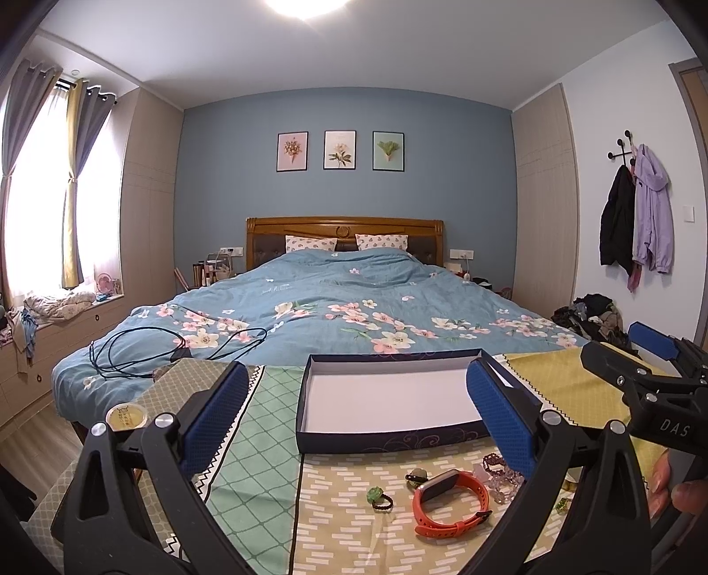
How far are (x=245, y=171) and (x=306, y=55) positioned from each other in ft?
4.107

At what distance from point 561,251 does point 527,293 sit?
630mm

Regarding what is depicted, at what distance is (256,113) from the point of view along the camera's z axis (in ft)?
7.303

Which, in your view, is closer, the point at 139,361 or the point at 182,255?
the point at 139,361

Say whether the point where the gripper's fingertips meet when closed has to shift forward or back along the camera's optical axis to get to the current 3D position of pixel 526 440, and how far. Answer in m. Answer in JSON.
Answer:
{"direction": "back", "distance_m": 0.071}

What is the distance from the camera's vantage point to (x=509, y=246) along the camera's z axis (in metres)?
2.502

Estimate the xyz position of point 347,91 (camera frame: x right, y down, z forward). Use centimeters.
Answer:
(-9.7, -191.1, 220.2)

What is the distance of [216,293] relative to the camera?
1216 mm

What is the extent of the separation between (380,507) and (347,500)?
0.102 feet

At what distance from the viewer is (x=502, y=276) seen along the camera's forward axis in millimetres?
2563

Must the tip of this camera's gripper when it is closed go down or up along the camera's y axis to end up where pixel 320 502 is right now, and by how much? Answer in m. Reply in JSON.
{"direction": "down", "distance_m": 0.155}

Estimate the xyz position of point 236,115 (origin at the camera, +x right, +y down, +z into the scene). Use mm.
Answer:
(-1251, -1755, 2220)

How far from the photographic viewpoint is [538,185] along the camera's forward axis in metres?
2.011

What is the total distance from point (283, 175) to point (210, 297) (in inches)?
63.45

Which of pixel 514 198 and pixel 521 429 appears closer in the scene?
pixel 521 429

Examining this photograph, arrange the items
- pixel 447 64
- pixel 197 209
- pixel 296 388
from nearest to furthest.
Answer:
1. pixel 296 388
2. pixel 447 64
3. pixel 197 209

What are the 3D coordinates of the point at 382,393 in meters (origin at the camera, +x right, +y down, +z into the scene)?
(0.036, 0.155, 0.366)

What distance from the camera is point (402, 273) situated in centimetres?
188.2

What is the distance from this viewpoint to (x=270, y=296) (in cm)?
114.2

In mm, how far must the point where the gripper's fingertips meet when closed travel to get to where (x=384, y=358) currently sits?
312

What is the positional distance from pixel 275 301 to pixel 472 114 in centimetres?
266.6

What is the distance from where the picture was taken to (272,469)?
0.216m

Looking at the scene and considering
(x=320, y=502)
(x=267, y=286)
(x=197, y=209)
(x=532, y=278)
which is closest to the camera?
(x=320, y=502)

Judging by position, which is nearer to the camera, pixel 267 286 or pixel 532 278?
pixel 267 286

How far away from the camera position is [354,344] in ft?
2.162

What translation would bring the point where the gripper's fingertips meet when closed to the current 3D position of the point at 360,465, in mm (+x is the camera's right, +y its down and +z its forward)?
(4, 148, 102)

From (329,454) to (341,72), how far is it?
2679 mm
